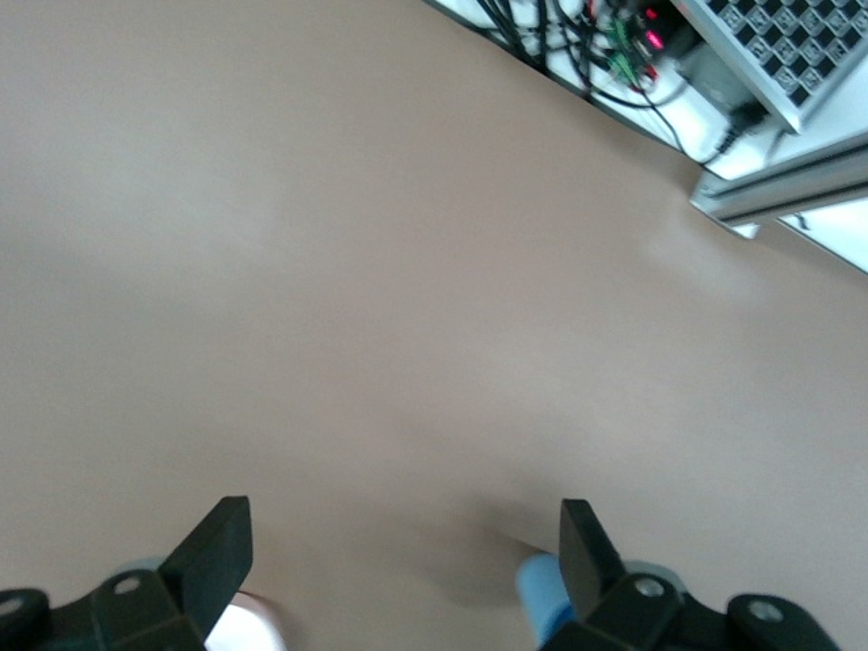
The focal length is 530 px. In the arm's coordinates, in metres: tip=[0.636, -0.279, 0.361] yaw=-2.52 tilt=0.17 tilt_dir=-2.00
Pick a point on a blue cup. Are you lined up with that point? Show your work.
Blue cup: at (541, 600)
Where the gripper would land: (375, 395)
Gap right in the picture ≈ 0.142 m
Gap up in the picture ≈ -0.180 m
Picture right, in the arm's axes = (cos(yaw), sin(yaw)) = (cos(-2.52), sin(-2.52)) = (-0.813, -0.582)
Picture up, in the arm's axes = (-sin(yaw), cos(yaw)) = (0.582, -0.813)
Move = gap right × picture right + gap up × picture up = 0.142 × (-0.813, -0.582) + (-0.180) × (0.582, -0.813) = (-0.220, 0.064) m
Target = tip + move = (0.636, -0.279) + (-0.220, 0.064) = (0.416, -0.215) m
Length of the move = √((-0.220)² + 0.064²) = 0.229 m
Lined up (within 0.02 m)? 0.229 ≥ 0.02, so no
